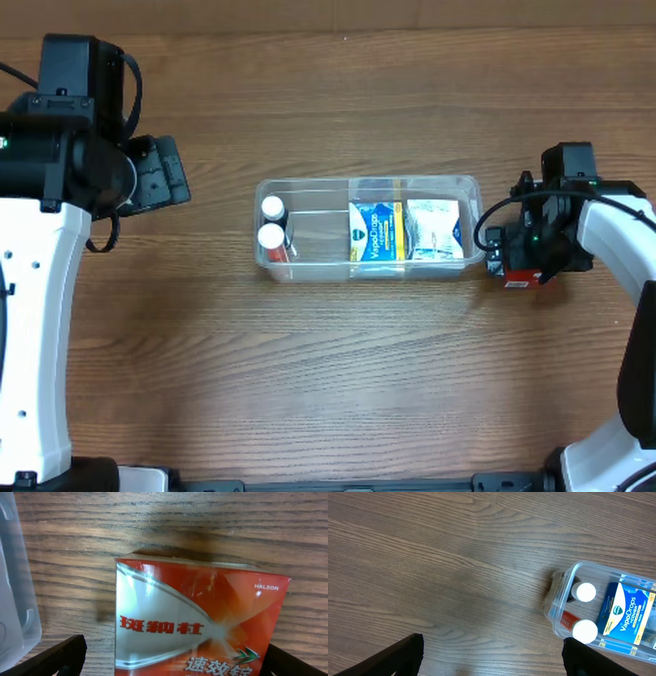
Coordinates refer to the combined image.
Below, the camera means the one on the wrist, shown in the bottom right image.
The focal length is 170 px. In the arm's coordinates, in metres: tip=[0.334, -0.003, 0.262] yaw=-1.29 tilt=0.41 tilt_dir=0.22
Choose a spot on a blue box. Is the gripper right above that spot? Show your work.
Blue box: pixel (628, 615)
Spot straight below the gripper: (488, 593)
Error right in the image ≈ 0.286 m
Error up in the image ≈ -0.036 m
Image right, in the arm's axes = (cos(yaw), sin(yaw)) = (cos(-1.29), sin(-1.29)) = (0.277, -0.961)
Image up, in the arm's axes = (-sin(yaw), cos(yaw)) = (0.961, 0.277)
Move = error right · image right + error up · image up = 0.286 · (0.277, -0.961) + (-0.036) · (0.961, 0.277) = (0.045, -0.285) m
Target = tip + move = (0.334, -0.003) + (0.045, -0.285) = (0.379, -0.288) m
Distance to move = √(0.045² + (-0.285)²) = 0.289 m
Lined up (within 0.02 m)? 0.289 ≥ 0.02, so no
